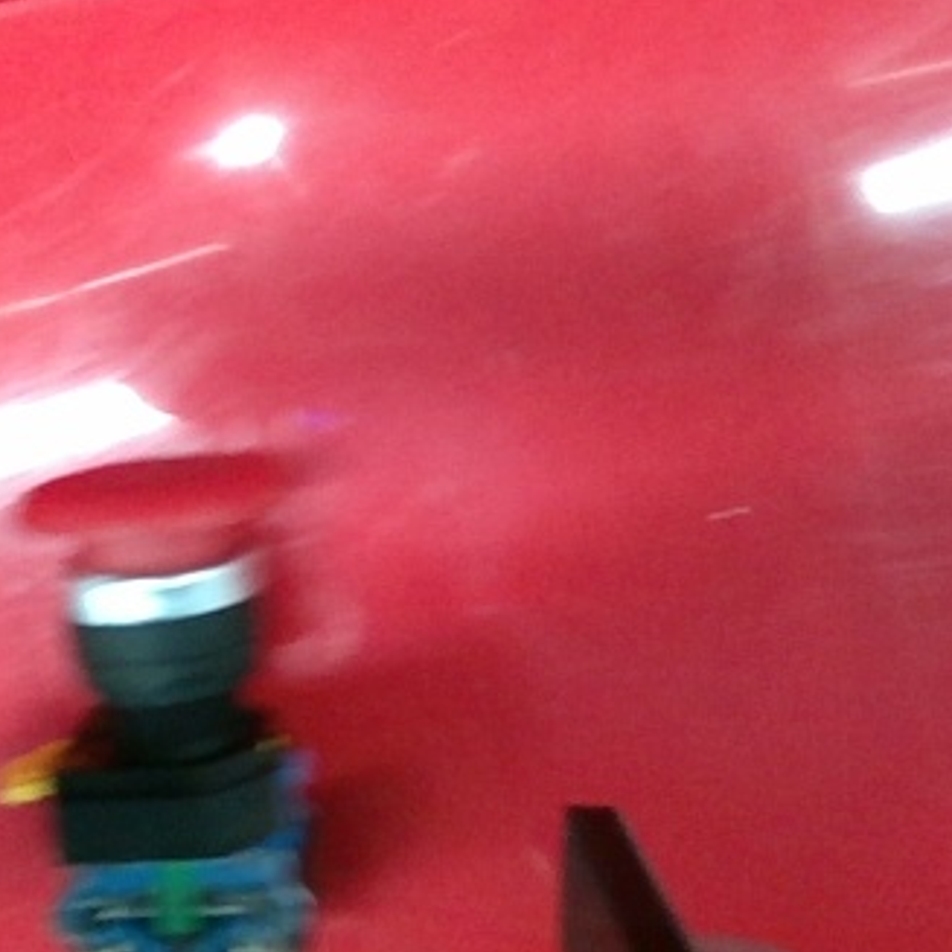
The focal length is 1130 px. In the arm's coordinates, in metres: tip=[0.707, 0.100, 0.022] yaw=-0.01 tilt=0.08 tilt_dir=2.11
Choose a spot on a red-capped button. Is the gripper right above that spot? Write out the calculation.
Red-capped button: pixel (170, 732)
Going straight down, the gripper lands at: (249, 878)
Gap right in the image ≈ -0.011 m
Gap up in the image ≈ 0.022 m
Image right, in the arm's axes = (cos(yaw), sin(yaw)) = (cos(-0.01), sin(-0.01)) = (1.000, -0.010)
Image up, in the arm's axes = (-sin(yaw), cos(yaw)) = (0.010, 1.000)
Move = gap right * image right + gap up * image up = -0.011 * (1.000, -0.010) + 0.022 * (0.010, 1.000) = (-0.011, 0.022) m
Goal = tip + move = (0.707, 0.100) + (-0.011, 0.022) = (0.696, 0.122) m
Length of the move = sqrt((-0.011)^2 + 0.022^2) = 0.025 m
Lined up (within 0.02 m)? 0.025 >= 0.02, so no
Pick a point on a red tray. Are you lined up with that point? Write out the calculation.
Red tray: pixel (837, 467)
Going straight down, the gripper lands at: (249, 878)
Gap right in the image ≈ 0.092 m
Gap up in the image ≈ 0.058 m
Image right, in the arm's axes = (cos(yaw), sin(yaw)) = (cos(-0.01), sin(-0.01)) = (1.000, -0.010)
Image up, in the arm's axes = (-sin(yaw), cos(yaw)) = (0.010, 1.000)
Move = gap right * image right + gap up * image up = 0.092 * (1.000, -0.010) + 0.058 * (0.010, 1.000) = (0.093, 0.057) m
Goal = tip + move = (0.707, 0.100) + (0.093, 0.057) = (0.800, 0.157) m
Length of the move = sqrt(0.093^2 + 0.057^2) = 0.109 m
Lined up (within 0.02 m)? 0.109 >= 0.02, so no
